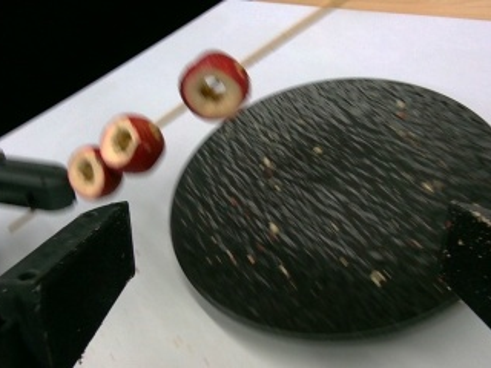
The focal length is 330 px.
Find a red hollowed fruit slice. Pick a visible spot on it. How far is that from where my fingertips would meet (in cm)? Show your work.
Where the fingertips would meet: pixel (280, 203), depth ≈ 11.2 cm
Red hollowed fruit slice: pixel (215, 80), depth ≈ 14.3 cm
Ahead = object depth − fingertip depth = 14.3 − 11.2 = 3.1 cm
Right of the fingertips ≈ -2.5 cm
Down from the fingertips ≈ -5.1 cm
Total distance = √(ahead² + right² + down²) = √(3.1² + (-2.5)² + (-5.1)²) = 6.5 cm
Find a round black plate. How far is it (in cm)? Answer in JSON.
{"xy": [326, 177], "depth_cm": 22.6}
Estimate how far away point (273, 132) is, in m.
0.266
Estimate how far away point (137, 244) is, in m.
0.250
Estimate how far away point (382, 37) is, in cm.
33.9
